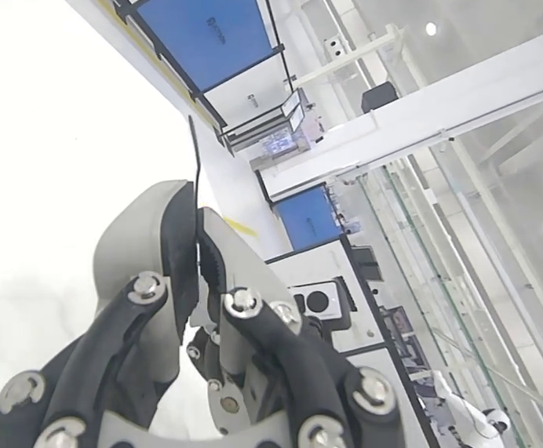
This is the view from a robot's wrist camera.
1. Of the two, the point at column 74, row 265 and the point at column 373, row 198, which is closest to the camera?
point at column 74, row 265
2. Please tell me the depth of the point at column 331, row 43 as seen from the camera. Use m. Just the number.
4.49
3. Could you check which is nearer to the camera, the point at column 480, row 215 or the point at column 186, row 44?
point at column 186, row 44
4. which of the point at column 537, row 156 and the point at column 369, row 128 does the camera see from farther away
point at column 537, row 156
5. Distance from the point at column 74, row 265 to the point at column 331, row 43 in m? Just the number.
4.84
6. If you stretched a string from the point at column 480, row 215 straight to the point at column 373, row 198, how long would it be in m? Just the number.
1.09
